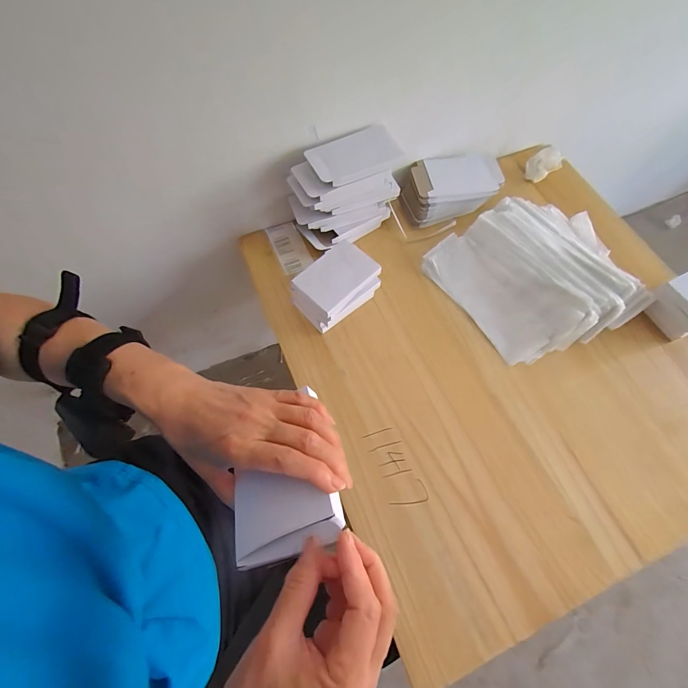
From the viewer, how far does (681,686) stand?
76.1 centimetres

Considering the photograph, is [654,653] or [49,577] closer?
[49,577]

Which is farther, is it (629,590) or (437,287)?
(629,590)

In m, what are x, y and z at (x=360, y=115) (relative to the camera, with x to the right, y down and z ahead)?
(0.027, -0.373, 0.577)

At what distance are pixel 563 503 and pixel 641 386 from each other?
244 mm

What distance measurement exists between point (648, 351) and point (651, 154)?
2.685ft

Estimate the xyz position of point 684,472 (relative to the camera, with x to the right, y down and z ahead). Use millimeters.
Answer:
(505, 191, 524)

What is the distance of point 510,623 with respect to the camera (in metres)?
0.447

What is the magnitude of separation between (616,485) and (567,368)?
18.6 cm

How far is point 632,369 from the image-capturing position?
592 mm

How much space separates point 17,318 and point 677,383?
2.857 ft

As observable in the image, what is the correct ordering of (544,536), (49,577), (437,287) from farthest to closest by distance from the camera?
1. (437,287)
2. (544,536)
3. (49,577)

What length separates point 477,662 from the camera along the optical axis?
1.406ft

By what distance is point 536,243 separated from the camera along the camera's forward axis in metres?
0.620

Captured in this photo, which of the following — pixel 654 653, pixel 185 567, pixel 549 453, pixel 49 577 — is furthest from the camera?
pixel 654 653

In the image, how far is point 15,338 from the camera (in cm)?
28.7

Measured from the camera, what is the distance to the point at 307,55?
17.15 inches

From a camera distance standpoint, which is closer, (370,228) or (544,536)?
(544,536)

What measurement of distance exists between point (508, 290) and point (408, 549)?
1.455ft

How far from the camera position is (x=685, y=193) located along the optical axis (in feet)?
4.182

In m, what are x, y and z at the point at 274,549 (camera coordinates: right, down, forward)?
(-0.049, 0.145, 0.249)

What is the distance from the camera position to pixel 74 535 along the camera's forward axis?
10.28 inches

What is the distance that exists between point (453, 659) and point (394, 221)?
0.676 metres
